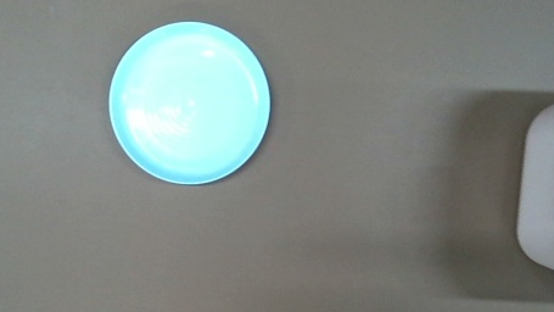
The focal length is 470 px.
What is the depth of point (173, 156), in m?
0.564
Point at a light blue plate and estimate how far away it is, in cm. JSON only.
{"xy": [189, 92], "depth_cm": 55.7}
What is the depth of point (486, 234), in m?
0.580
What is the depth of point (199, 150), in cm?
56.4
